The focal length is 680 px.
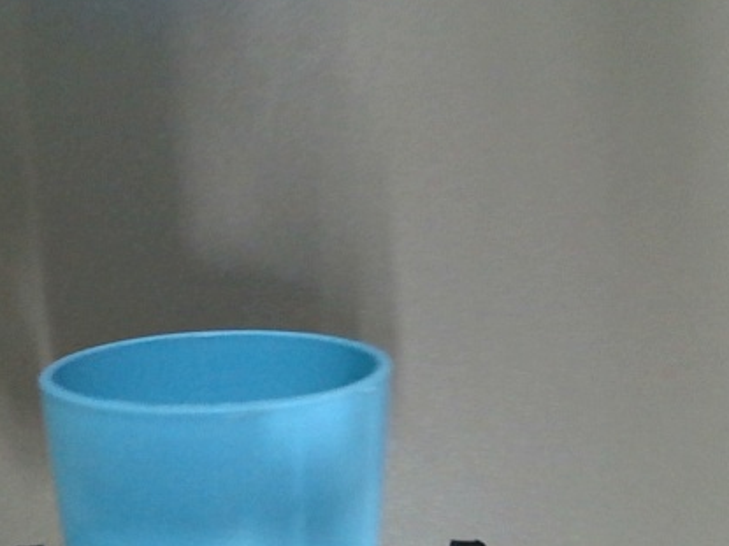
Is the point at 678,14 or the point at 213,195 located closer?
the point at 213,195

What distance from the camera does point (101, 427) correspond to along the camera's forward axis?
0.12 meters

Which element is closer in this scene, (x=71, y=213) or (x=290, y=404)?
(x=290, y=404)

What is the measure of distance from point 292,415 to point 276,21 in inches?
4.63

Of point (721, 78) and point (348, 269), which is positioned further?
point (721, 78)

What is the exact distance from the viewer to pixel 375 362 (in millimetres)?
180

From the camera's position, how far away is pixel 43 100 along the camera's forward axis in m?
0.18

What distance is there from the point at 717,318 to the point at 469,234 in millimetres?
86

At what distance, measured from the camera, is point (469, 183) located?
0.20 metres

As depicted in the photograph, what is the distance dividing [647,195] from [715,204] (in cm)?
2.3

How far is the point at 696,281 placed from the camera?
8.71 inches

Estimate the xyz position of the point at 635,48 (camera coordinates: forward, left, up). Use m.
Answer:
(0.215, -0.080, 0.067)

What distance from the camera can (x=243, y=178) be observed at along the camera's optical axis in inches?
7.45

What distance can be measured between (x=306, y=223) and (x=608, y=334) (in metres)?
0.10

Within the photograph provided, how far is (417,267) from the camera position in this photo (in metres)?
0.20

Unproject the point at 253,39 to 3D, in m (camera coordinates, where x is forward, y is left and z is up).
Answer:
(0.190, 0.031, 0.065)

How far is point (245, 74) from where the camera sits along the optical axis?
0.19 m

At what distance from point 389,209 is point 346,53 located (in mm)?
45

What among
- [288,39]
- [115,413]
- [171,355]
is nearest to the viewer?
[115,413]

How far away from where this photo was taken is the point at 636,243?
0.710ft

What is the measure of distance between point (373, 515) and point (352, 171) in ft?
0.31

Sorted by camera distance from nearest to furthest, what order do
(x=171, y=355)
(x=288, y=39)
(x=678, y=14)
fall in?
(x=171, y=355) → (x=288, y=39) → (x=678, y=14)

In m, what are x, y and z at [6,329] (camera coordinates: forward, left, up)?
(0.175, 0.097, -0.015)
